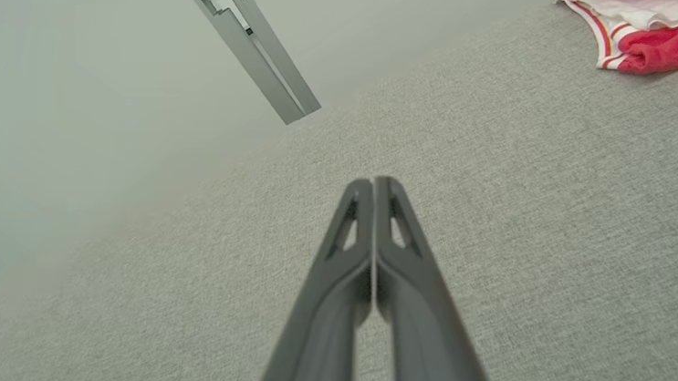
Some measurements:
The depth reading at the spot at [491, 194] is 25.7 cm.
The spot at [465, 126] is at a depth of 31.5 cm.
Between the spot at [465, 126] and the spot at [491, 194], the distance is 7.6 cm.
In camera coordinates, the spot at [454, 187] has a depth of 27.5 cm.
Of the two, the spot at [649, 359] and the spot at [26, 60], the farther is the spot at [26, 60].
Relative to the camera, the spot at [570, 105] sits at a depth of 27.6 cm.
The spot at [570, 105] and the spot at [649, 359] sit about 16.4 cm from each other.
